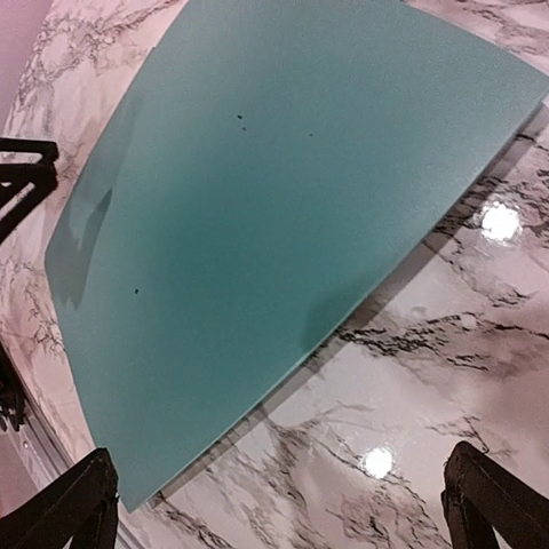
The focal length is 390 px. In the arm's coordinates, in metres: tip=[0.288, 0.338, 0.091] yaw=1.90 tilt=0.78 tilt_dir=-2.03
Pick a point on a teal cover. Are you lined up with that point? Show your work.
Teal cover: at (283, 149)
Spot straight below the gripper: (371, 415)
Offset right in the picture ≈ -0.028 m
Offset up in the picture ≈ 0.110 m
Picture right, in the arm's axes = (cos(yaw), sin(yaw)) = (cos(1.90), sin(1.90)) = (-0.323, 0.946)
Picture up, in the arm's axes = (-sin(yaw), cos(yaw)) = (-0.946, -0.323)
Move = offset right * picture right + offset up * picture up = -0.028 * (-0.323, 0.946) + 0.110 * (-0.946, -0.323) = (-0.095, -0.062) m
New position = tip + move = (0.288, 0.338) + (-0.095, -0.062) = (0.193, 0.276) m
Distance to move = sqrt((-0.095)^2 + (-0.062)^2) = 0.113 m
Lined up (within 0.02 m)? 0.113 >= 0.02, so no
